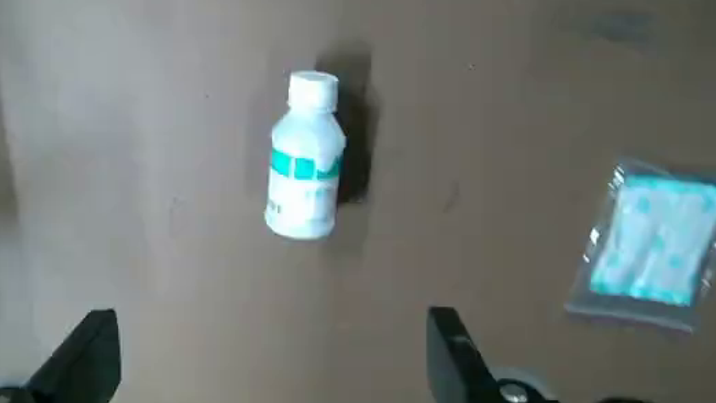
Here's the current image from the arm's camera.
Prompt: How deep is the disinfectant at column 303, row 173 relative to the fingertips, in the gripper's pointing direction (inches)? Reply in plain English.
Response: In the pointing direction, the distance still to close between the jaws and the disinfectant at column 303, row 173 is 7 in.

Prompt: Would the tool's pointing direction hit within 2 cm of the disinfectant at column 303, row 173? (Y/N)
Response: Y.

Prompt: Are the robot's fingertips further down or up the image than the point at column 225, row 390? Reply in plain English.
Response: The robot's fingertips are further up in the image.

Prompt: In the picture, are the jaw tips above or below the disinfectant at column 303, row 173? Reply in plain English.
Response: The jaw tips appear below the disinfectant at column 303, row 173 in the picture.

